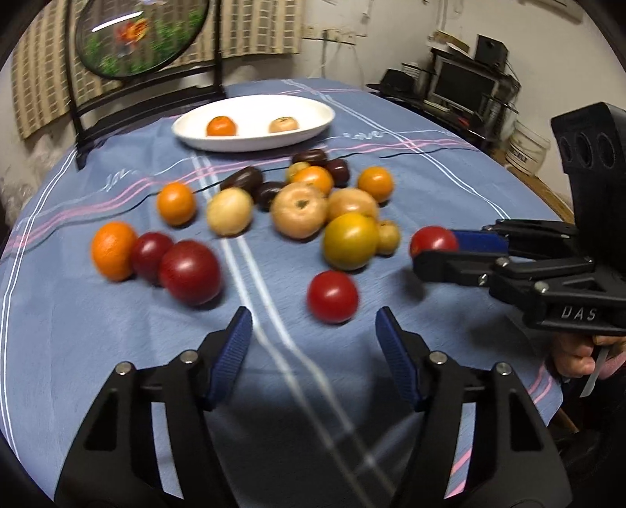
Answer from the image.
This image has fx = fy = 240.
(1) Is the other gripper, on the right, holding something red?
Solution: Yes, it is.
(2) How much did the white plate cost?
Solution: I can't tell from the photo.
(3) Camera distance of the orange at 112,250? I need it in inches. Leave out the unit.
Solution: 5.0
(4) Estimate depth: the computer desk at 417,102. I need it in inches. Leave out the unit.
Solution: 39.2
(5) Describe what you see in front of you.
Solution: Assorted round fruits or vegetables in red, orange, yellow and dark brown lie on a blue striped cloth near a white plate, with black gripper jaws in the foreground and a second gripper held by a hand on the right.
